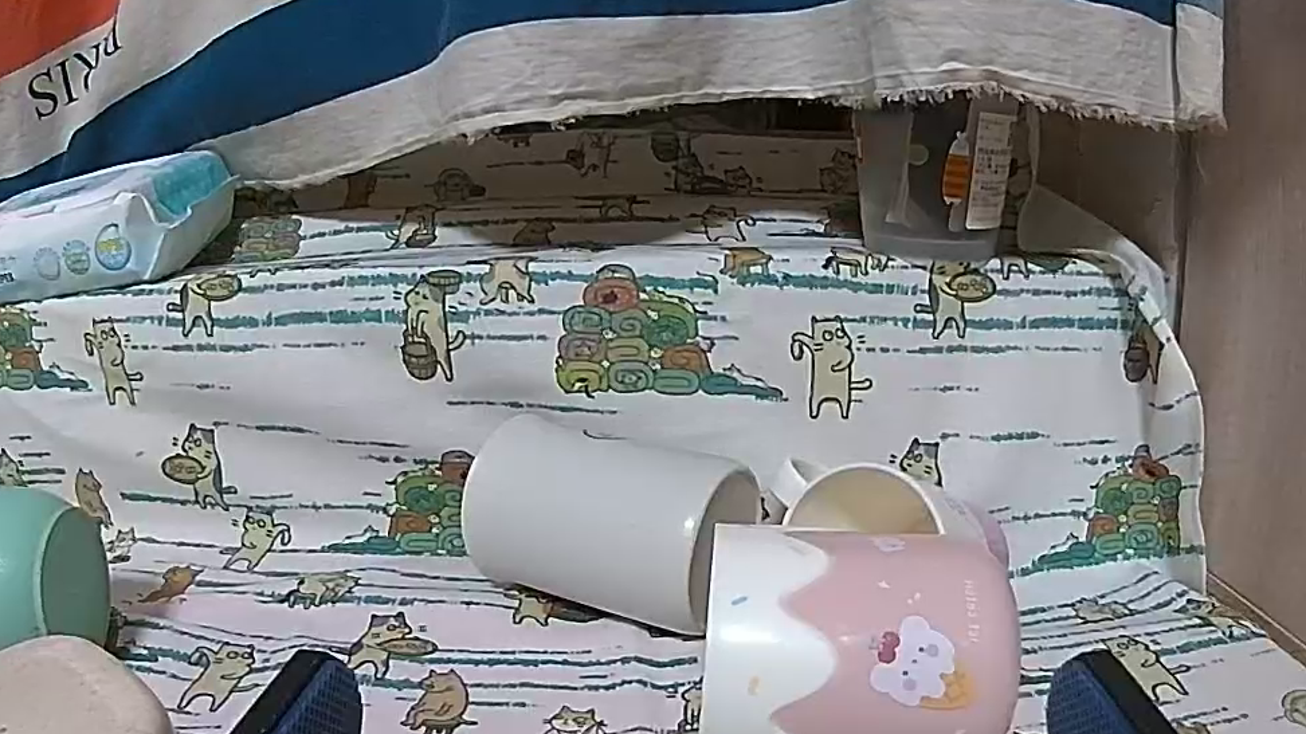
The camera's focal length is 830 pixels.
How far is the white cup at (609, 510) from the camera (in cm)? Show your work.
True span: about 7.4 cm
Edges: (583, 604), (630, 439)
Span in pixels = sqrt((630 - 583)^2 + (604 - 439)^2) = 172 px
Depth = focal length * true span / span in pixels = 830 * 7.4 / 172 = 35.7 cm
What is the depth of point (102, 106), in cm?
41.7
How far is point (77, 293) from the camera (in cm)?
36.9
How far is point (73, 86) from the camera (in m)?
0.42
